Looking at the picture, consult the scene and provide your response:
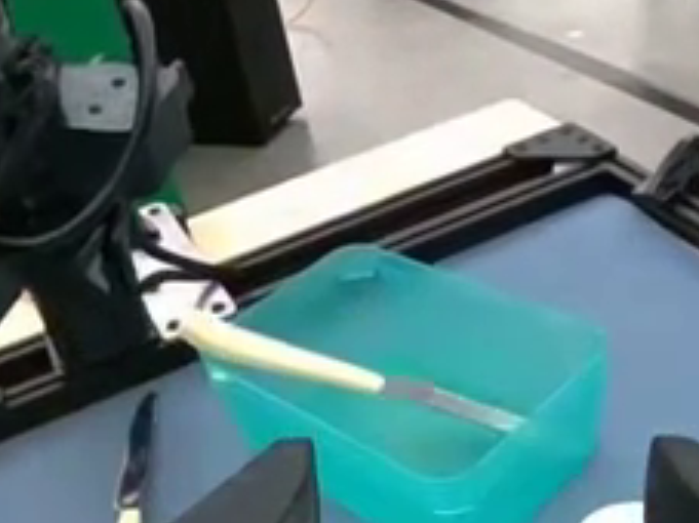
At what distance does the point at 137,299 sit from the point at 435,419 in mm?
202

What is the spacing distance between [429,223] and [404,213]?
2.8cm

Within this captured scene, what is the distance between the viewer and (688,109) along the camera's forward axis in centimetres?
271.5

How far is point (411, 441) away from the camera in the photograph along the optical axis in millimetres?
526

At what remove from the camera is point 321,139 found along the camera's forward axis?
9.921 ft

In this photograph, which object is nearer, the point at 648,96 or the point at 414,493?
the point at 414,493

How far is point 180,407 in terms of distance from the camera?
1.987 ft

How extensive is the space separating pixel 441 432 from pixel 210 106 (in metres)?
2.725

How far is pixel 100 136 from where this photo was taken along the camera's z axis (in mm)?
417

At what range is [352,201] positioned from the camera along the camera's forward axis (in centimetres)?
78.0

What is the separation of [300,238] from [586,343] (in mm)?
286

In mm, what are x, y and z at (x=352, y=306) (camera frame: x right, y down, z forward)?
(3, 27, 595)

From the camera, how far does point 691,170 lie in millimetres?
674

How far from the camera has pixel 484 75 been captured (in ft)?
10.427

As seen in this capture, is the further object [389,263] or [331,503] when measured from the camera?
[389,263]

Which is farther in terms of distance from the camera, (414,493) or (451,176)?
(451,176)

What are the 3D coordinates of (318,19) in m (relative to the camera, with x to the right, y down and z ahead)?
(-0.115, -0.938, 3.985)

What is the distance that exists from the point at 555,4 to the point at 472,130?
9.683ft

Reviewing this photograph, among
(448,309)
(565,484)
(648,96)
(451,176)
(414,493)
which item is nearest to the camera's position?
(414,493)

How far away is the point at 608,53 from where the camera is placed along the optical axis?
314.2cm

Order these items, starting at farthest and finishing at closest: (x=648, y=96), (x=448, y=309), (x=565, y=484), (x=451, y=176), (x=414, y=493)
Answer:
(x=648, y=96) > (x=451, y=176) > (x=448, y=309) > (x=565, y=484) > (x=414, y=493)

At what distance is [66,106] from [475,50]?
3065mm

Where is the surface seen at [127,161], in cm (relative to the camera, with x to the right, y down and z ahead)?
(-9.1, -4.1, 42.1)
